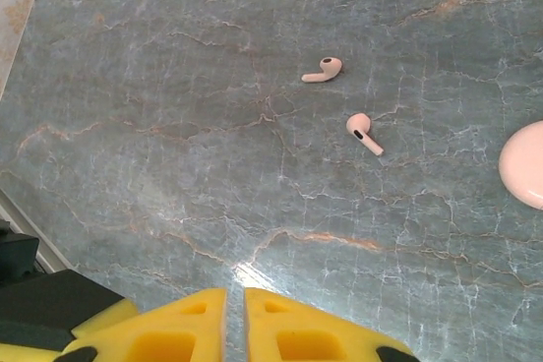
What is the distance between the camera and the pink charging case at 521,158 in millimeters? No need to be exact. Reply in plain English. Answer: Approximately 206 millimeters.
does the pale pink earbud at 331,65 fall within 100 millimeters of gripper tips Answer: No
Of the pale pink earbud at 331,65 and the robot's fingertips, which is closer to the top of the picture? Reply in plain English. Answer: The pale pink earbud at 331,65 is nearer the top of the picture than the robot's fingertips.
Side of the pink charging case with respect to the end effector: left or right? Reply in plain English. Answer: Should be right.
